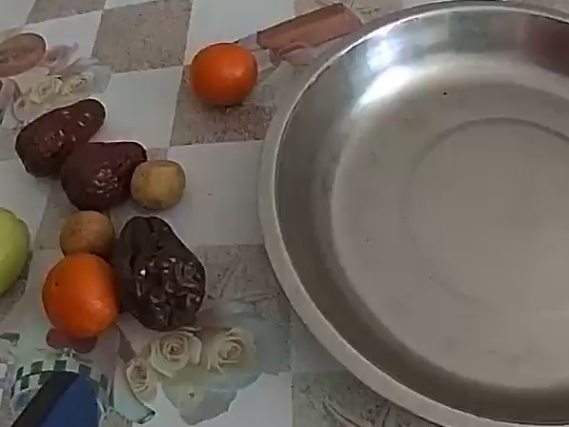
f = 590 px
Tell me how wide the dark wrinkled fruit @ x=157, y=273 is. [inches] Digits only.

1.4

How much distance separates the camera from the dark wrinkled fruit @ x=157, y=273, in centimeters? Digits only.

21.9

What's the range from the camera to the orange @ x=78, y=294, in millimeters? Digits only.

219

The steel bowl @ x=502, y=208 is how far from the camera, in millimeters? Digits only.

266

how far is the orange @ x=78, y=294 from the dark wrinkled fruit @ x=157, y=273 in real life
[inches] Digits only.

1.4

